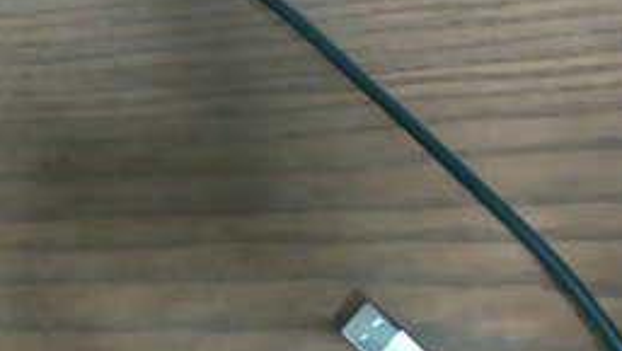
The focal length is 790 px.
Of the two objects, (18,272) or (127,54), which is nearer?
(18,272)

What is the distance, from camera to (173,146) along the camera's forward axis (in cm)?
24.0

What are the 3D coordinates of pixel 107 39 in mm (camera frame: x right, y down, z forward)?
(-65, -43, 248)

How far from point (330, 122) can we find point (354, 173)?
0.02 metres

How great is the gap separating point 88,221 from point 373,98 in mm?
97

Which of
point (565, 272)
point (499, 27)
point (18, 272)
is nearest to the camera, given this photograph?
point (18, 272)

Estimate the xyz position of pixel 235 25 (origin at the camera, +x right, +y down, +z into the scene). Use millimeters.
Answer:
(-25, -48, 257)

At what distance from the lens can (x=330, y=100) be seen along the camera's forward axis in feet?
0.83

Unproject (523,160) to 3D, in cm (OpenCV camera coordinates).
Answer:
(6.5, -0.4, 25.9)

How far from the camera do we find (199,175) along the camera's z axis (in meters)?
0.24

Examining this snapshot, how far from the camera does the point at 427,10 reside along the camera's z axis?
0.888 ft

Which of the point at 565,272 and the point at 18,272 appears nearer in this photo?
the point at 18,272

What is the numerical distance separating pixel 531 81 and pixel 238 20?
97 mm

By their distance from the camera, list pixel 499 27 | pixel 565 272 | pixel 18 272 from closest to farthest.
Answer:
pixel 18 272 → pixel 565 272 → pixel 499 27

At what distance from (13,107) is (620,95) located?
7.65 inches

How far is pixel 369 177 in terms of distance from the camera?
0.25 meters

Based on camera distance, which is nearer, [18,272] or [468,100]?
[18,272]

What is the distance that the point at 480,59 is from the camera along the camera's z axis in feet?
0.88

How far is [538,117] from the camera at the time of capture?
0.869ft

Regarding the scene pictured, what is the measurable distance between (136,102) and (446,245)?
0.10 metres

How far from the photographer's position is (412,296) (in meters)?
0.24

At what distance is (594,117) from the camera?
268 millimetres

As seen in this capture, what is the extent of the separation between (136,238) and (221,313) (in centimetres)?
3.4
